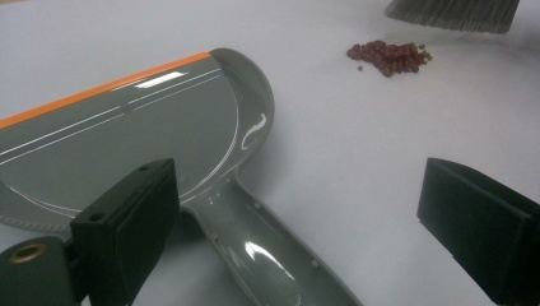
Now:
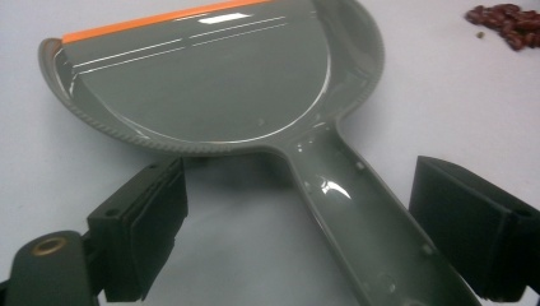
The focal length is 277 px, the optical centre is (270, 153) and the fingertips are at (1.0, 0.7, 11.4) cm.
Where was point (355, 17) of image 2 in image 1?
[253, 71]
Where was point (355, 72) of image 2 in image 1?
[257, 120]
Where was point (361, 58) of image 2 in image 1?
[260, 107]
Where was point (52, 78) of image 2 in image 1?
out of view
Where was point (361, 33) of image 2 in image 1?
[257, 85]
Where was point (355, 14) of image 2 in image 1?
[253, 69]
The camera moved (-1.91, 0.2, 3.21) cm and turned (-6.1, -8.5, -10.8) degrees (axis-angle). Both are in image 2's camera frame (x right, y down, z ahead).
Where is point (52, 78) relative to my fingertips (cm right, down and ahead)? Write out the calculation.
Match in image 1: out of view, so can't triangulate
Estimated depth ≈ 14.6 cm
Right of the camera = (x - centre x) × depth / focal length = (52 - 270) × 14.6 / 277 = -11.5 cm
Down from the camera = (y - centre y) × depth / focal length = (78 - 153) × 14.6 / 277 = -4.0 cm
From the fingertips = (right, down, depth) - fingertips = (-11.5, -4.0, 14.6) - (1.0, 0.7, 11.4) = (-12.5, -4.7, 3.2) cm
Between the fingers? no
